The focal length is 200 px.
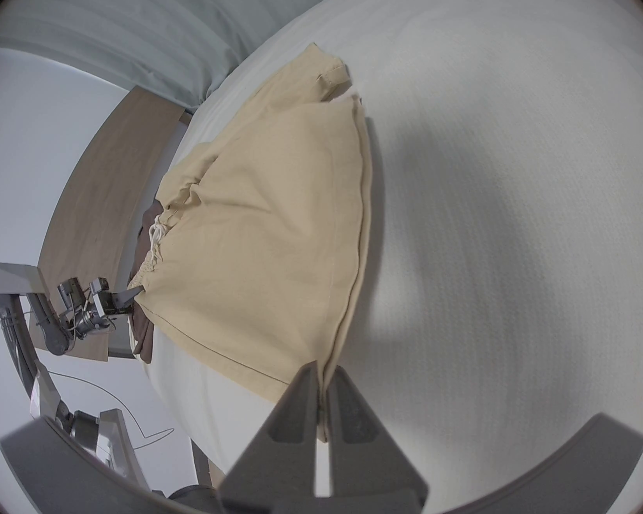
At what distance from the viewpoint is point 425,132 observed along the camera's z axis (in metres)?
0.10

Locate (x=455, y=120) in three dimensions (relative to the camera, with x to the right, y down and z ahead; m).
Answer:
(0.080, -0.083, 0.093)

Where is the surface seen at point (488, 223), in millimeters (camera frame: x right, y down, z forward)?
(77, -16, 76)

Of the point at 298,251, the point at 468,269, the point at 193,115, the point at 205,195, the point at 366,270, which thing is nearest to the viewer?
the point at 468,269

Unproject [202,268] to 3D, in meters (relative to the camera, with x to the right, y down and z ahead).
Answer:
(-0.136, 0.013, 0.209)

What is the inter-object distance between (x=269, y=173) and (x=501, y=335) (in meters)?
0.17

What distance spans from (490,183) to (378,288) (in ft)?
0.26

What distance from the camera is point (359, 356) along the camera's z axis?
99mm

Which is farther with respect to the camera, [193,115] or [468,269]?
[193,115]

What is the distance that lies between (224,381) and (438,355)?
18.7 centimetres

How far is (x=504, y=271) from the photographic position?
6.8 centimetres

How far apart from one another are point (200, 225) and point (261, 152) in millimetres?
139

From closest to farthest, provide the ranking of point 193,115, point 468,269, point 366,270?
point 468,269, point 366,270, point 193,115

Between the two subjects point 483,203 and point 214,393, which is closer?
point 483,203

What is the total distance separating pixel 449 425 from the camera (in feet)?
0.21

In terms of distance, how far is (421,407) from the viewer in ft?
0.24

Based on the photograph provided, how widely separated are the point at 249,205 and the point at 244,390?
0.16m

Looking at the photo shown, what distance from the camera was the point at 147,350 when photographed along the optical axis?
1.183 feet

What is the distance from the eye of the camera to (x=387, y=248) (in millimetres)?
105

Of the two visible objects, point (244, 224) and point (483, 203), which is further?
point (244, 224)

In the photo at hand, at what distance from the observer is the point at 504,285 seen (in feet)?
0.22

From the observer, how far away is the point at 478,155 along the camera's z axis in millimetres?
83
